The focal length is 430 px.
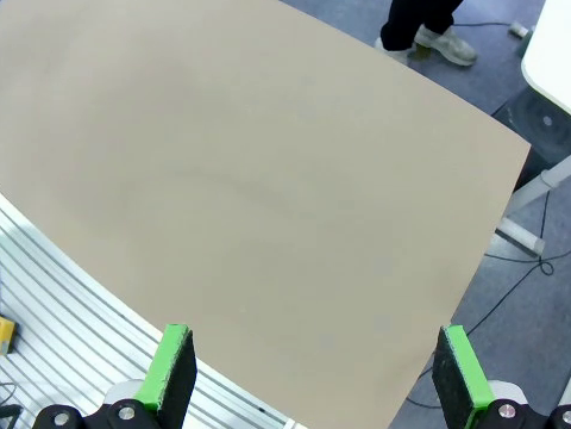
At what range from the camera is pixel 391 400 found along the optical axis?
0.58 metres

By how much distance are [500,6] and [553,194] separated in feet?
3.36

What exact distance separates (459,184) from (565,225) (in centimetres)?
123.0

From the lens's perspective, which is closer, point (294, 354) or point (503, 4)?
point (294, 354)

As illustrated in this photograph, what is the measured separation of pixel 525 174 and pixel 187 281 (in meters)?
1.18

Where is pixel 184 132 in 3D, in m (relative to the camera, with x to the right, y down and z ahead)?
(-0.168, -0.135, 0.697)

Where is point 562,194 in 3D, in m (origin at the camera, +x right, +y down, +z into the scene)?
(1.165, -0.081, 1.561)

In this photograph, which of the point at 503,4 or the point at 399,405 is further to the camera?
the point at 503,4

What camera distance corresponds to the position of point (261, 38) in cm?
74.5

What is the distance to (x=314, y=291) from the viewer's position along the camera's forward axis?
62.6 cm

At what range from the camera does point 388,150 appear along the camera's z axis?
26.88 inches

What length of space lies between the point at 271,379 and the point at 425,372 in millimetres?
1044

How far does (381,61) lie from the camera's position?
730mm

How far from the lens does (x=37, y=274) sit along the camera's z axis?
77.8cm

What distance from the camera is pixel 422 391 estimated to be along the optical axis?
4.647 feet

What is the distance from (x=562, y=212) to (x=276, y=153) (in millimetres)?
1449

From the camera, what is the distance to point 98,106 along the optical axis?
28.22 inches

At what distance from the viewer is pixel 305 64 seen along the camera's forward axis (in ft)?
2.39

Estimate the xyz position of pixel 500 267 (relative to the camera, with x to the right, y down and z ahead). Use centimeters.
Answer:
(81.7, 20.6, 150.0)

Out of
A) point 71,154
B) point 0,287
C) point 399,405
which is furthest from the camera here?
point 0,287

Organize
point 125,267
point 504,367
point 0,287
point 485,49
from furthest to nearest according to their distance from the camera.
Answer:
point 485,49 → point 504,367 → point 0,287 → point 125,267

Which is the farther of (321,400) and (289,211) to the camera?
(289,211)

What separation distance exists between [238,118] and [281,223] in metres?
0.19
